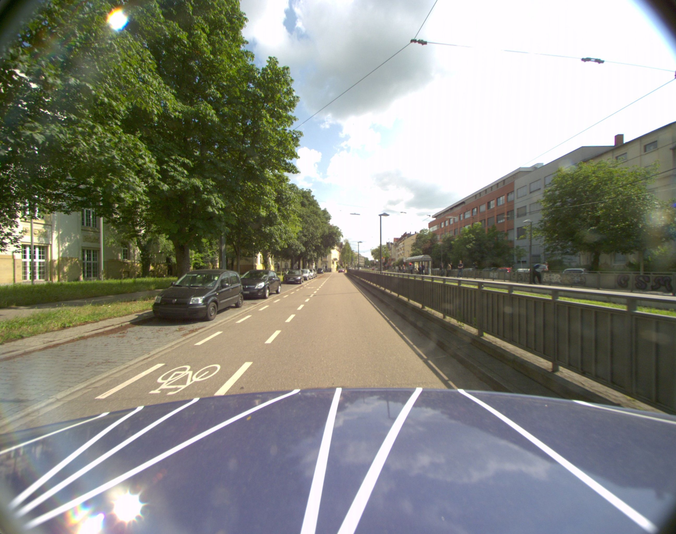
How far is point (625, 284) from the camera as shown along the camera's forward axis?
11.4m

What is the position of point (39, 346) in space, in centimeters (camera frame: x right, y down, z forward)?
(-632, 161, 499)

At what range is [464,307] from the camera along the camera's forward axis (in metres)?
4.60

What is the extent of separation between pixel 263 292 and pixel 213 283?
2743 millimetres

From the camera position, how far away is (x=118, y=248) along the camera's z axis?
26.7m

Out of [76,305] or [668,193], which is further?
[668,193]

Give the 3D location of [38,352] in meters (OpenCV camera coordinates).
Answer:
(-5.91, 1.62, 4.67)

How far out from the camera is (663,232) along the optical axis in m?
16.6

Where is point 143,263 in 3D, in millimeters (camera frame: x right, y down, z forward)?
(-26350, -832, 31889)

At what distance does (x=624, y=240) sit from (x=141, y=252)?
45457 millimetres

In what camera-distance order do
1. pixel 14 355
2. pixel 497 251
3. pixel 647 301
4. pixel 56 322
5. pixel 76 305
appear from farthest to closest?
pixel 497 251 > pixel 76 305 > pixel 647 301 > pixel 56 322 > pixel 14 355

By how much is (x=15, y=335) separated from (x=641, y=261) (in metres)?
36.9

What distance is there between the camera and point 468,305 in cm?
447

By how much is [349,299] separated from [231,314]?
551 centimetres

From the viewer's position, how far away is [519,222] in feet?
169

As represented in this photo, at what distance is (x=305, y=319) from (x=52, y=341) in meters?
5.83

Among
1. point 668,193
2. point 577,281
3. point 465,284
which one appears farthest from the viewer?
point 668,193

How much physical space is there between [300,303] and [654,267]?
29517 millimetres

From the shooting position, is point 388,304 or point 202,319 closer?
point 202,319

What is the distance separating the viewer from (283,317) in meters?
8.22

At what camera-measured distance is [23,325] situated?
6359 millimetres

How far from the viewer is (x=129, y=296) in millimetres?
12776

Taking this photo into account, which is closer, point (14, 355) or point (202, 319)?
point (14, 355)
